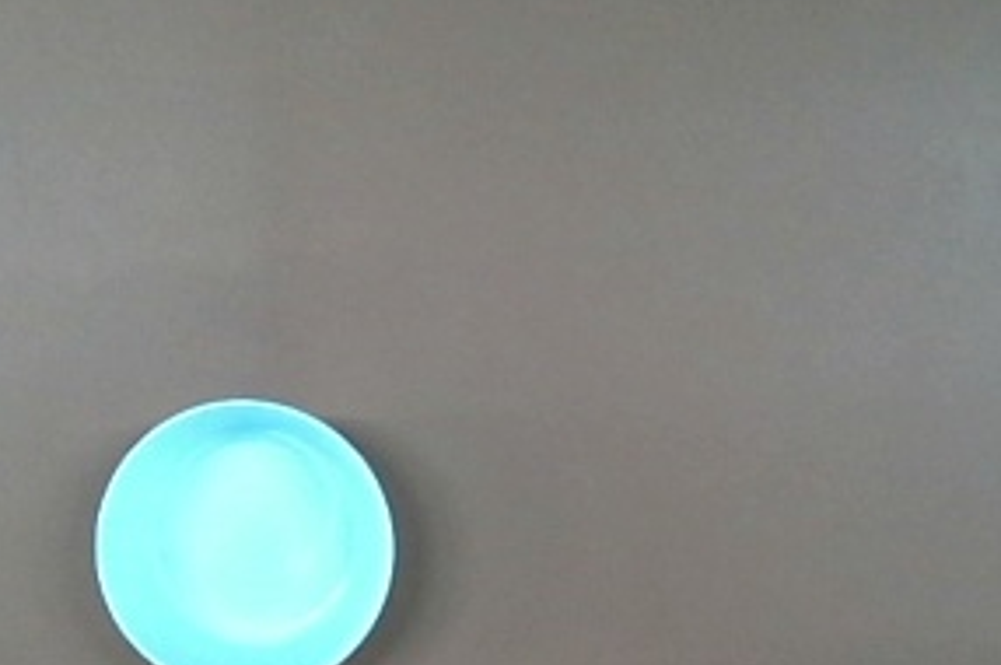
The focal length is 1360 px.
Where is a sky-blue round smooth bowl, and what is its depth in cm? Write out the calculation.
Position in the image: (243, 544)
Edges: (96, 547), (393, 547)
Size in the image = 393 − 96 = 297 px
Actual size ≈ 12.3 cm
Depth = focal length × actual size / size in the image = 1360 × 12.3 / 297 = 56.3 cm
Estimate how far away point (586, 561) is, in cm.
58.2
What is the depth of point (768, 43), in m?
0.560
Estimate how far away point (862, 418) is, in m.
0.571
